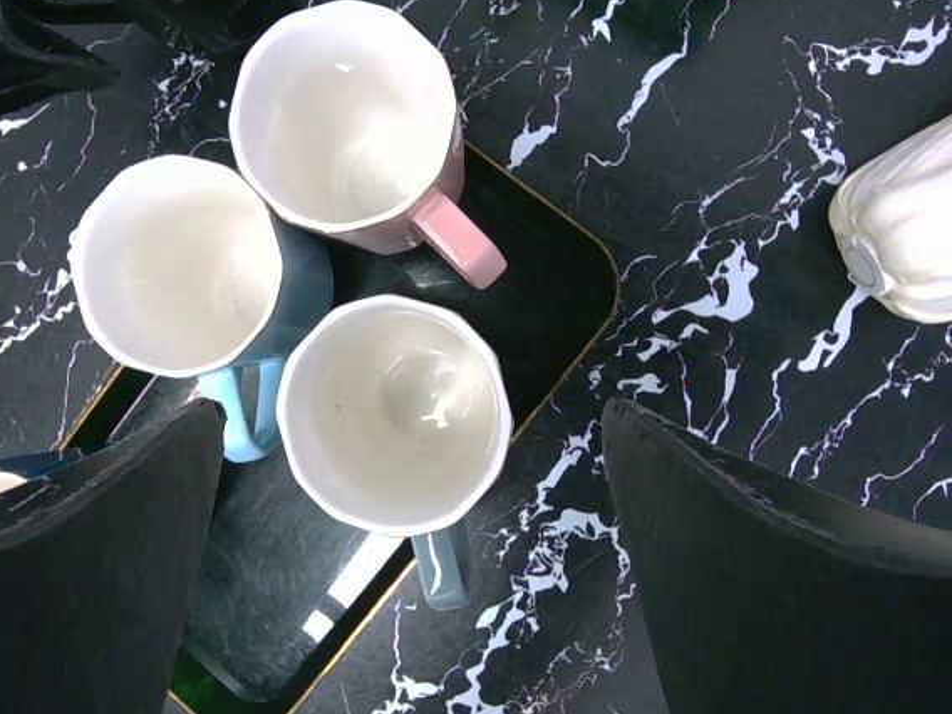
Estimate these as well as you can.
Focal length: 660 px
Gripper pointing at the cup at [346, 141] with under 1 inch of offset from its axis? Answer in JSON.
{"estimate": false}

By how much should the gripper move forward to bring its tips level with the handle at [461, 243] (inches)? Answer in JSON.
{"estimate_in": 3.8}

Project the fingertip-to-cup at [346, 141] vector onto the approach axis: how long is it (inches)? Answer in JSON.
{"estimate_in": 7.8}

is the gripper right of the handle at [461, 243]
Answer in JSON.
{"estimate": false}

